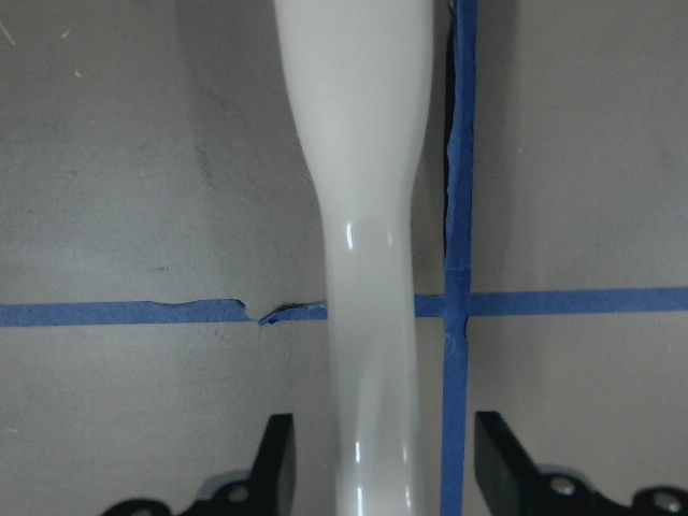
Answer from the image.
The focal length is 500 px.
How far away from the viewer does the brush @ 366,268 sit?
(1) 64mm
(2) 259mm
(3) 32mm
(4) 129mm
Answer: 4
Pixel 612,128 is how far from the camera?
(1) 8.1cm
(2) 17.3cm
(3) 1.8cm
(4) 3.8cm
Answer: 2
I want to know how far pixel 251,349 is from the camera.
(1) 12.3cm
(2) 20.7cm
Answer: 2
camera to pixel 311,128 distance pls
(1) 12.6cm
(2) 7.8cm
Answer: 1
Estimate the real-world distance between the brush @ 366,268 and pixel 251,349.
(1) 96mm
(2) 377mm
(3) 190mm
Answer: 1
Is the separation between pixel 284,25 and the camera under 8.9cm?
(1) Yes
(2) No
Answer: 2
